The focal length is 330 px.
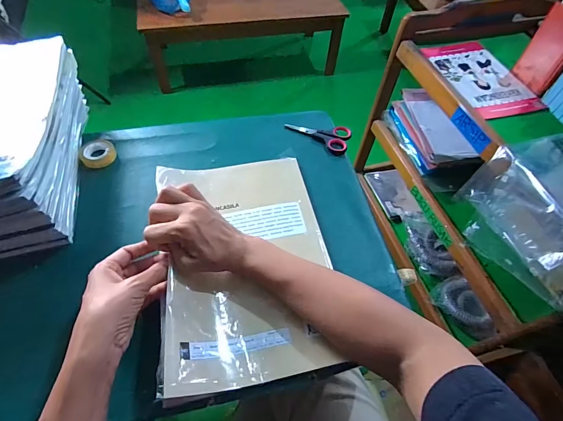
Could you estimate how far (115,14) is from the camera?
183.5 centimetres

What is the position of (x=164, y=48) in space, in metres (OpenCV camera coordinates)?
(-0.575, -0.803, 1.614)

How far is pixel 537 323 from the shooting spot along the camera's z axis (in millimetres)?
642

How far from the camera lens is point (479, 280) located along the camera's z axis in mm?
779

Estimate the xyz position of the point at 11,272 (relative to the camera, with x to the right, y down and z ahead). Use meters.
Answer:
(-0.344, 0.079, 0.429)

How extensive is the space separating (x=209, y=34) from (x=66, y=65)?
1365mm

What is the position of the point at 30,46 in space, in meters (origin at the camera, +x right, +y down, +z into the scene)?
(-0.381, -0.250, 0.499)

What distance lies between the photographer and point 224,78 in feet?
6.13

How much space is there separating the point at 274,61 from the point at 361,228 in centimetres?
161.3

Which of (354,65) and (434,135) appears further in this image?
(354,65)

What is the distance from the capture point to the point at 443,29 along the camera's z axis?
85.0 cm

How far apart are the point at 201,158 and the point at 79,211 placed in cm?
18.6

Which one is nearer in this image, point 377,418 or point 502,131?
point 377,418

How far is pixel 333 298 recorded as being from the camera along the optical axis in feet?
1.14

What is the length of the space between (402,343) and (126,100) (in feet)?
5.69

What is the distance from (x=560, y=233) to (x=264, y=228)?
1.627ft

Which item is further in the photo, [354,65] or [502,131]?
[354,65]

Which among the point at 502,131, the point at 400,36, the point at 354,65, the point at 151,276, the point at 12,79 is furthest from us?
the point at 354,65

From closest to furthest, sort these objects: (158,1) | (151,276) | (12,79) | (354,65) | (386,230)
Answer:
(151,276)
(12,79)
(386,230)
(158,1)
(354,65)

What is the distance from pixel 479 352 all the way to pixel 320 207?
63.9 centimetres

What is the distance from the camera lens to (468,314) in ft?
3.12

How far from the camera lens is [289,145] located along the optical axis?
1.766ft

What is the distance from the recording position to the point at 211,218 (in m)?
0.37
